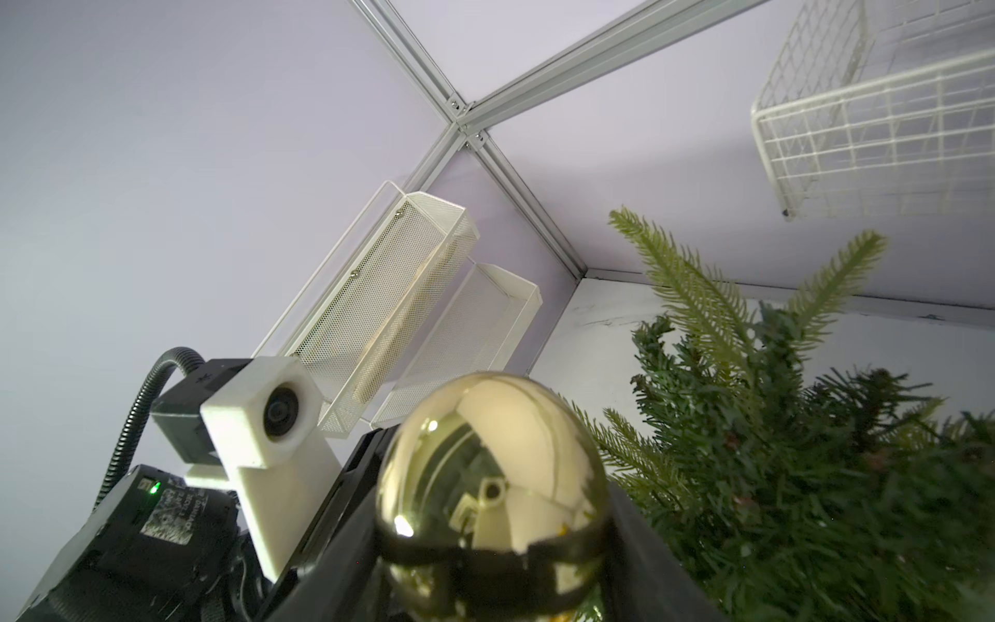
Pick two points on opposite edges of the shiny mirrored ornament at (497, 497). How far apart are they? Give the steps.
Real size ≈ 4.8 cm
Opposite edges: (377, 497), (607, 497)
Size in the image = 607 − 377 = 230 px
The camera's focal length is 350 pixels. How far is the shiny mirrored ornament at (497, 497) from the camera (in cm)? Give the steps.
Distance = focal length × real size ÷ size in the image = 350 × 4.8 ÷ 230 = 7.3 cm
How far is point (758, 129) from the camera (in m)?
0.179
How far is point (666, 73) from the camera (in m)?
0.360
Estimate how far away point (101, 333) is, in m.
0.409
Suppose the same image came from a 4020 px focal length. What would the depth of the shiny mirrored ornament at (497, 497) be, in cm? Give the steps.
Distance = focal length × real size ÷ size in the image = 4020 × 4.8 ÷ 230 = 83.9 cm
